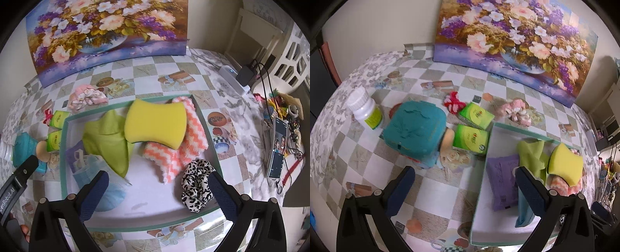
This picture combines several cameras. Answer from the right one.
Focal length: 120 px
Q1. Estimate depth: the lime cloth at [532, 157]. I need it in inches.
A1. 7.8

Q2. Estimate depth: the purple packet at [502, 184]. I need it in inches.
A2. 7.0

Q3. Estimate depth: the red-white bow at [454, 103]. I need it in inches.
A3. 10.2

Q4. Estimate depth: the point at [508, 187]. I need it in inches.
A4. 6.9

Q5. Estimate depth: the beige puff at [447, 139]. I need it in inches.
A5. 7.5

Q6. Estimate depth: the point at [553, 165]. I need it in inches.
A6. 7.5

